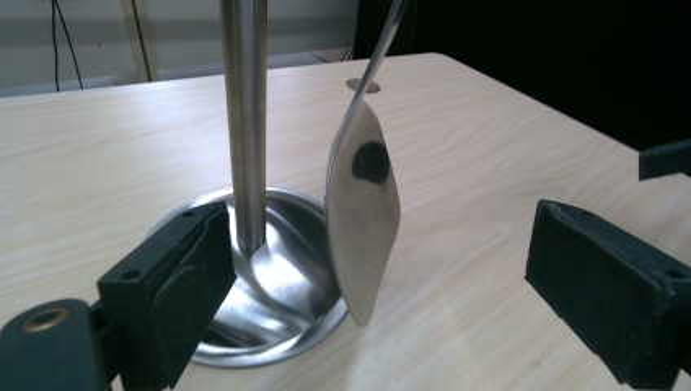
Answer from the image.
Between the surface at (623, 186) and the surface at (183, 20), how far is it?
Answer:
Approximately 141.0 centimeters
Out of the surface at (132, 65) and the surface at (623, 186), which is closer in?
Answer:
The surface at (623, 186)
Need depth of the surface at (585, 186) from the camera.
Answer:
Approximately 37.9 centimeters
Need depth of the surface at (367, 44) from the camera.
Answer:
Approximately 139.2 centimeters
Identify the one closer to the camera: the surface at (248, 227) or the surface at (183, 20).
Answer:
The surface at (248, 227)
How far does the surface at (17, 65) lie from the point of view of this shot?
Answer:
Approximately 103.5 centimeters
How far apart, point to point, are the surface at (367, 44) and the surface at (17, 65)?
Answer:
Approximately 113.1 centimeters
What's the distance between the surface at (132, 65) and the surface at (248, 227)?
Answer:
Approximately 131.8 centimeters
